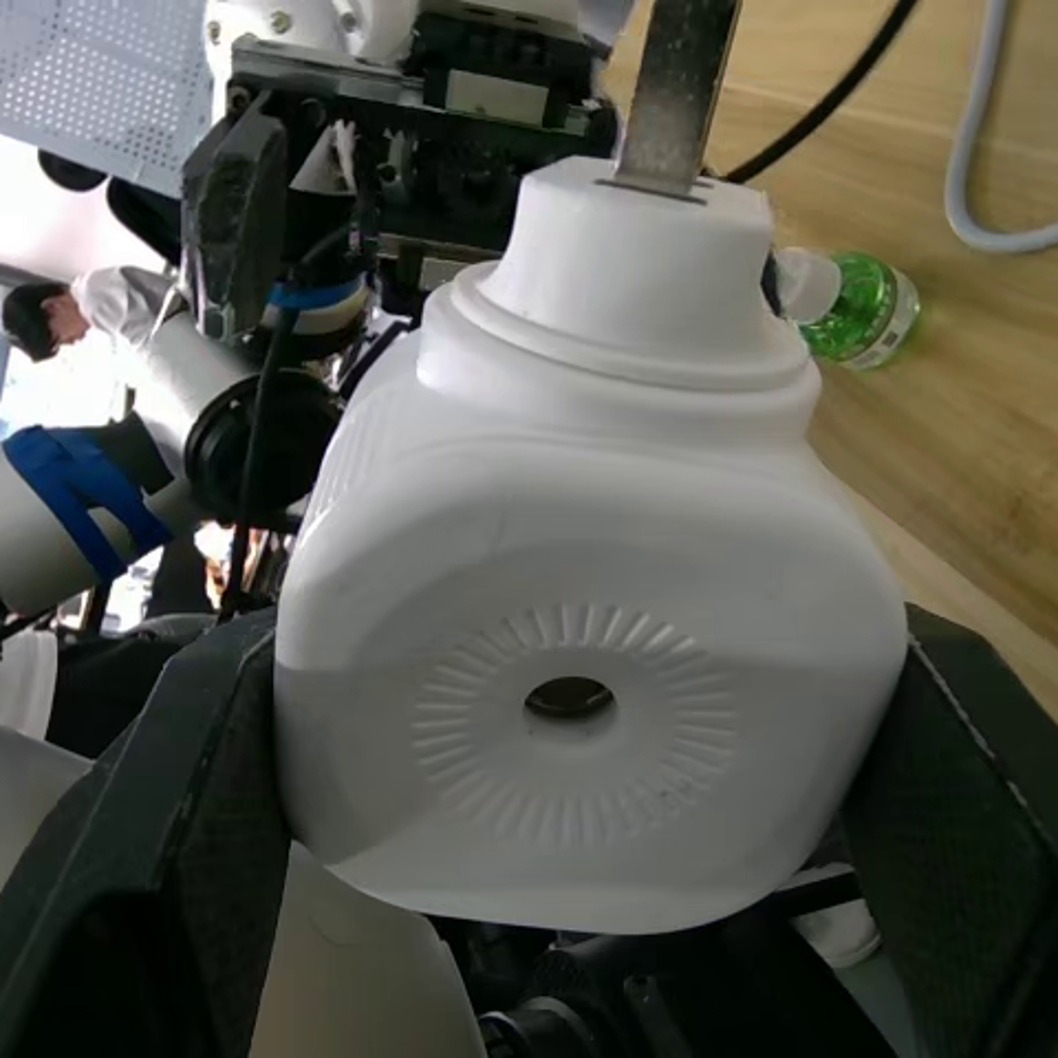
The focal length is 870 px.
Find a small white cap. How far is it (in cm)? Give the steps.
Pixel: (812, 281)
Opposite edges: (806, 250), (814, 320)
Size in pixels = √((814 - 806)² + (320 - 250)²) = 70 px
True size ≈ 2.9 cm
Depth = focal length · true size / size in pixels = 870 · 2.9 / 70 = 36.0 cm
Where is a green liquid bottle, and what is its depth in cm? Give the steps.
Pixel: (856, 307)
Opposite edges: (785, 307), (917, 313)
Size in pixels = √((917 - 785)² + (313 - 307)²) = 132 px
True size ≈ 5.8 cm
Depth = focal length · true size / size in pixels = 870 · 5.8 / 132 = 38.2 cm
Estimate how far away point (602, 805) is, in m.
0.09
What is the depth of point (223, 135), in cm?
17.2
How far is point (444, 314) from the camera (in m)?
0.08
